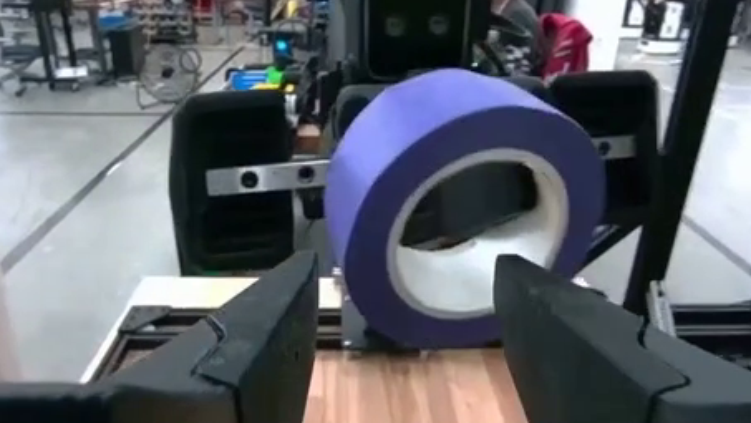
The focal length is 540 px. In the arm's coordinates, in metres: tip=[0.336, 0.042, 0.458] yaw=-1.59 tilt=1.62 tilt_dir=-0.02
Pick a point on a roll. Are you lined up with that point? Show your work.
Roll: at (466, 198)
Going straight down, the gripper lands at: (411, 287)
Error right in the picture ≈ 0.017 m
Error up in the picture ≈ 0.033 m
Picture right, in the arm's axes = (cos(yaw), sin(yaw)) = (cos(-1.59), sin(-1.59)) = (-0.019, -1.000)
Picture up, in the arm's axes = (-sin(yaw), cos(yaw)) = (1.000, -0.019)
Move = error right × picture right + error up × picture up = 0.017 × (-0.019, -1.000) + 0.033 × (1.000, -0.019) = (0.033, -0.018) m
New position = tip + move = (0.336, 0.042) + (0.033, -0.018) = (0.369, 0.024) m
Distance to move = √(0.033² + (-0.018)²) = 0.038 m
Lined up (within 0.02 m)? 0.038 ≥ 0.02, so no
